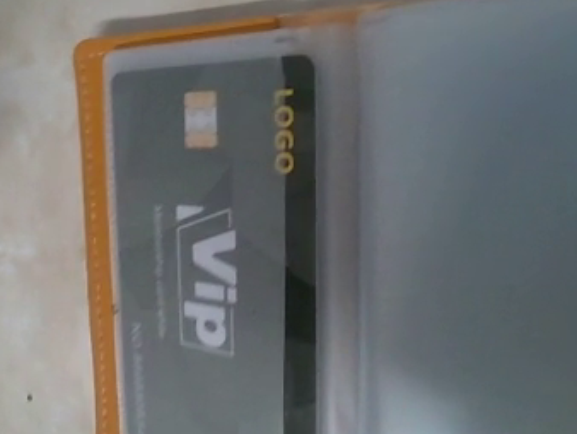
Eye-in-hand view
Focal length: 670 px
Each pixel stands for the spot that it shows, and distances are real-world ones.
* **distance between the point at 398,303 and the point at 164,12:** 85 millimetres
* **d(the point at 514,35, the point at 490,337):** 44 millimetres
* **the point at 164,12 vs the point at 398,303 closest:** the point at 398,303
